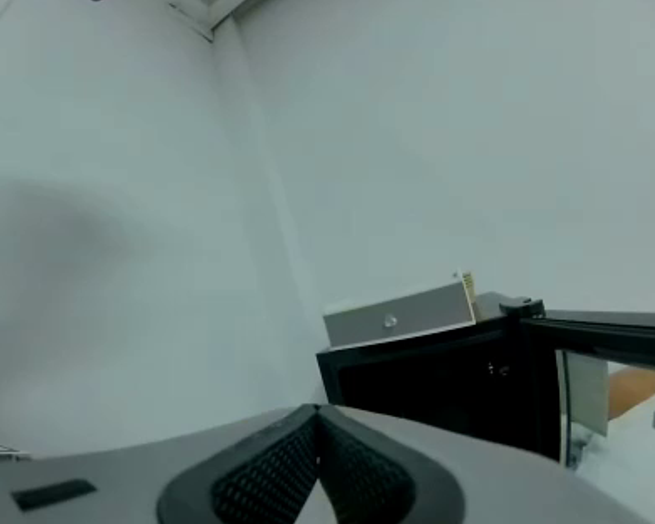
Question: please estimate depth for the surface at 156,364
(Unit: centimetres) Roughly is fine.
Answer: 47 centimetres

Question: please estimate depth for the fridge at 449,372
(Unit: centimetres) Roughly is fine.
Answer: 39 centimetres

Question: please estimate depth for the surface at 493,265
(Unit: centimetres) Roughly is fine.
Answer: 63 centimetres

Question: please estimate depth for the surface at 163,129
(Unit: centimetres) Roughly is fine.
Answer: 69 centimetres

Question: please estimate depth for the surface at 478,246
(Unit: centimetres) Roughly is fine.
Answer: 65 centimetres

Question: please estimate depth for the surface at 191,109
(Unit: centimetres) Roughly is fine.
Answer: 83 centimetres

